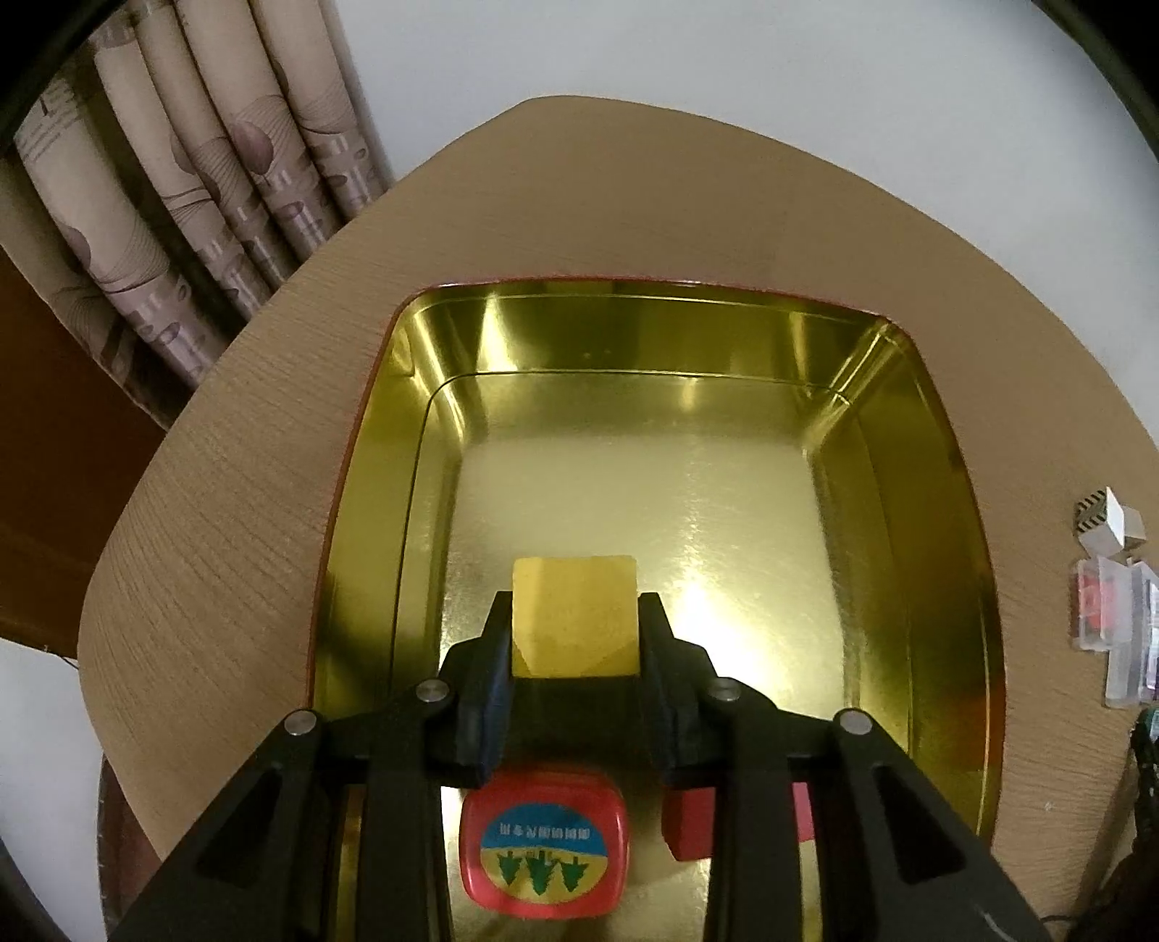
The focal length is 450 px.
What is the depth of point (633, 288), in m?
0.125
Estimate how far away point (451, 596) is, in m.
0.135
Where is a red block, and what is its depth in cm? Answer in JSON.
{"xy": [692, 823], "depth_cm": 9.1}
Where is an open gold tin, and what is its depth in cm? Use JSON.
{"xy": [653, 341], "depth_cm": 14.8}
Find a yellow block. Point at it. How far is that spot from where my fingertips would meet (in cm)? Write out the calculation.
Where the fingertips would meet: pixel (578, 607), depth ≈ 13.1 cm
Yellow block: pixel (574, 617), depth ≈ 10.3 cm
Forward = object depth − fingertip depth = 10.3 − 13.1 = -2.8 cm
Right of the fingertips ≈ -0.1 cm
Down from the fingertips ≈ -0.5 cm
Total distance = √(forward² + right² + down²) = √((-2.8)² + (-0.1)² + (-0.5)²) = 2.8 cm
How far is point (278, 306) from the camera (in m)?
0.195
